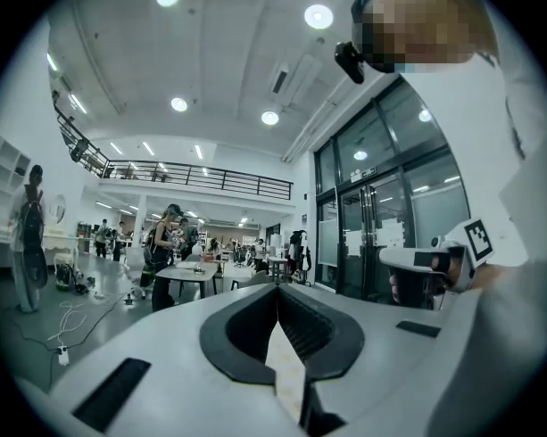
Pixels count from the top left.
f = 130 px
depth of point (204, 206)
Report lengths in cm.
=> 455.6cm
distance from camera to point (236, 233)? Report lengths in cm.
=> 758.6cm
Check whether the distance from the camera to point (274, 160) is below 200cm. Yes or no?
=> No
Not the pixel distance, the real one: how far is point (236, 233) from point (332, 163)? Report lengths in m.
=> 6.051m
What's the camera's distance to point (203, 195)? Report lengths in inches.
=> 156.5in
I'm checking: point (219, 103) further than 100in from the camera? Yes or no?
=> Yes
